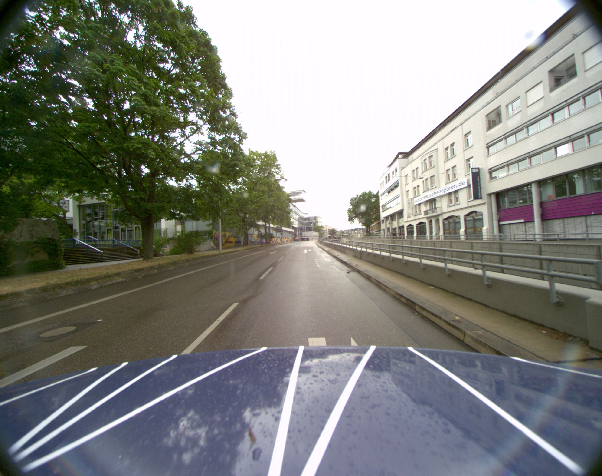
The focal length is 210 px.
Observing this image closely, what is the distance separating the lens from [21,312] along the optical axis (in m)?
5.63

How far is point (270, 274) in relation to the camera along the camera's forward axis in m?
9.87

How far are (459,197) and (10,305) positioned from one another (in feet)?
131

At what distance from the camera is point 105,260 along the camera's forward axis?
65.1 ft

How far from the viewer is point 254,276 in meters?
9.49

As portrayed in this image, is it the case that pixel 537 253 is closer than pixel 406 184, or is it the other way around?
pixel 537 253

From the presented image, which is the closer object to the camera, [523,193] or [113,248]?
[113,248]

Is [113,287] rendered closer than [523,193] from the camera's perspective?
Yes

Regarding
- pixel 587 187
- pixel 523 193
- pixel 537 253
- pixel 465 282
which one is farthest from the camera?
pixel 523 193

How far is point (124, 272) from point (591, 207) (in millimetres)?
32794

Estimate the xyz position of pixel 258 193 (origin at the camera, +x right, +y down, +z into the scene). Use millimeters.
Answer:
(-5327, -5689, 25612)

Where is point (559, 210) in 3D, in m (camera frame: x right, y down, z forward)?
(23.42, -2.69, 19.26)

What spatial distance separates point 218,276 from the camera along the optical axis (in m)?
9.87

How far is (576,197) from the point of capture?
18.0m

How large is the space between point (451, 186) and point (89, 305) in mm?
38825

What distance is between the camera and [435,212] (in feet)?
119

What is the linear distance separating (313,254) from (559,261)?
46.1 ft

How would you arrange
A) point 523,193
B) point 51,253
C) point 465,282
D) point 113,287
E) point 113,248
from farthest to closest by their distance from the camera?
1. point 523,193
2. point 113,248
3. point 51,253
4. point 113,287
5. point 465,282

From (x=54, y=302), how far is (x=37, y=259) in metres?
12.2

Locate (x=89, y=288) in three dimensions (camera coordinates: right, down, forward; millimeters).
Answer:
(-7566, 1723, 7529)

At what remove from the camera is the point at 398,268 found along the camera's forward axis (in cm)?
716

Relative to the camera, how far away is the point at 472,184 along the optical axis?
2817 centimetres

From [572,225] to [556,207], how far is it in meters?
2.01
